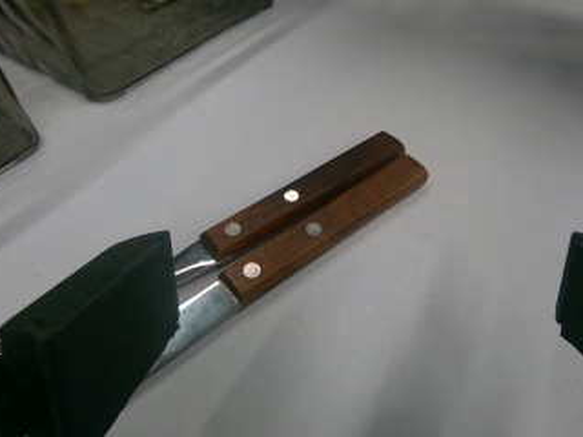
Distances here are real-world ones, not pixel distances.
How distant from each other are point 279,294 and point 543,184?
0.448 ft

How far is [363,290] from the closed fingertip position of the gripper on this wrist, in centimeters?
3.6

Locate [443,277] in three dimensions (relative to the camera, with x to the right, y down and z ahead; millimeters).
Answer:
(58, 23, 146)

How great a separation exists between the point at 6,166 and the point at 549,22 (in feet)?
1.177

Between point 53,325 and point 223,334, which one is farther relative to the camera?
point 223,334

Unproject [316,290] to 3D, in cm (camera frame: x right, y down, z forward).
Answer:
(0.9, 2.6, 14.2)

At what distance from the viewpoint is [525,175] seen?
18.1 cm

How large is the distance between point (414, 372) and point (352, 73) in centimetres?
17.0

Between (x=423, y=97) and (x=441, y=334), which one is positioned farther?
(x=423, y=97)

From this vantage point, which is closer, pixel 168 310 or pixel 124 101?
pixel 168 310

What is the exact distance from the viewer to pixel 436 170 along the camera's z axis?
181 mm

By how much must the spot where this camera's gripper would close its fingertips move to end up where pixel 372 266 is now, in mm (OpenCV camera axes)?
(10, 11, 36)

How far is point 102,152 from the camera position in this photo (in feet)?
0.598

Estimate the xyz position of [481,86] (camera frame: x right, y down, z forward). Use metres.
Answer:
(0.114, -0.079, 0.226)

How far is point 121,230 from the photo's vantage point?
15.6cm

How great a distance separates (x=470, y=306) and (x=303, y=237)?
0.066 metres

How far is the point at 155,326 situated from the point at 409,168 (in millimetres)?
124

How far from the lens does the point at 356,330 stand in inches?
5.23

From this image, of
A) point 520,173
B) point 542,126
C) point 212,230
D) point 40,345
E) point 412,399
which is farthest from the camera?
point 542,126

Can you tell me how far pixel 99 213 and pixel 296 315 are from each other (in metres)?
0.087

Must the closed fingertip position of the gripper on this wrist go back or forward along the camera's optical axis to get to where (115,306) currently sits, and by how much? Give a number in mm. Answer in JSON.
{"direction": "back", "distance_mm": 43}

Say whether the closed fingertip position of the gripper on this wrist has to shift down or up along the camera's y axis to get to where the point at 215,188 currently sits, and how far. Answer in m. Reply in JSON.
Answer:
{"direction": "up", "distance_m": 0.020}

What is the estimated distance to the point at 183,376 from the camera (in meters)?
0.123

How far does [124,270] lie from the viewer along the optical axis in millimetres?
72

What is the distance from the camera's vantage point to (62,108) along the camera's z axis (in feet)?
0.655

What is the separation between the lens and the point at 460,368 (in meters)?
0.125

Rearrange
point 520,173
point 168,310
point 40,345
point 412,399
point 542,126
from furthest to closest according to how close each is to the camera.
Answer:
point 542,126 → point 520,173 → point 412,399 → point 168,310 → point 40,345
